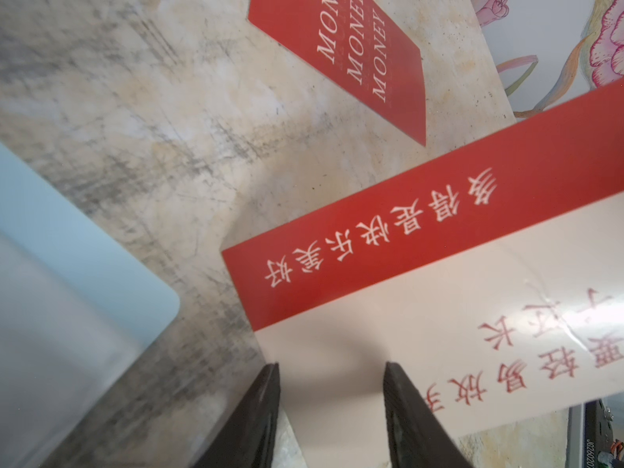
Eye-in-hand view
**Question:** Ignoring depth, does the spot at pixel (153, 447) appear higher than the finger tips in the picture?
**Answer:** No.

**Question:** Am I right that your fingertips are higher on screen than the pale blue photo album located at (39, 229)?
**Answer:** No.

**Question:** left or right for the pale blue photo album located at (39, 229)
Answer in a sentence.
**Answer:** In the photo, the pale blue photo album located at (39, 229) is found to the left of the gripper.

